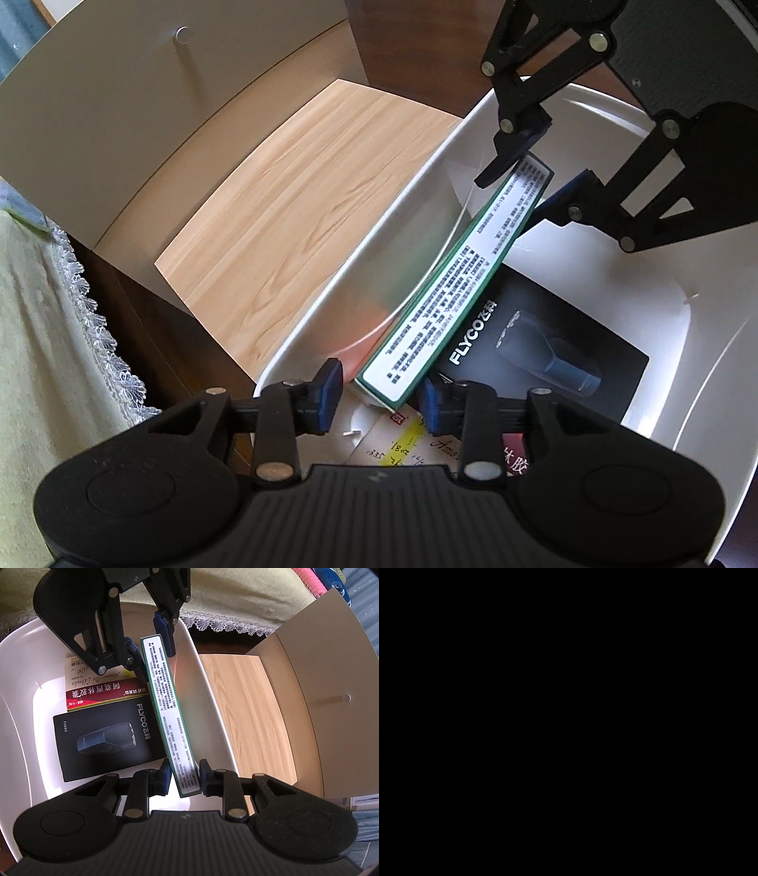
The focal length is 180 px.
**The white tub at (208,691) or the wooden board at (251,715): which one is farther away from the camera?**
The wooden board

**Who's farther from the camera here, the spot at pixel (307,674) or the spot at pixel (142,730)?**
The spot at pixel (307,674)

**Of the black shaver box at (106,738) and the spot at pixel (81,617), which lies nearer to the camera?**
The spot at pixel (81,617)

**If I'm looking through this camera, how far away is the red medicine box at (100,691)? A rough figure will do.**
7 in

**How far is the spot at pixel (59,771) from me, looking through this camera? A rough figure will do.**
7 in

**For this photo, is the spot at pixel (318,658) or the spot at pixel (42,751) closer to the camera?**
The spot at pixel (42,751)

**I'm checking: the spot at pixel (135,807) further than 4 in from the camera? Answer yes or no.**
No

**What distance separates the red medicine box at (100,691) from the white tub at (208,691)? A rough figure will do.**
5 in

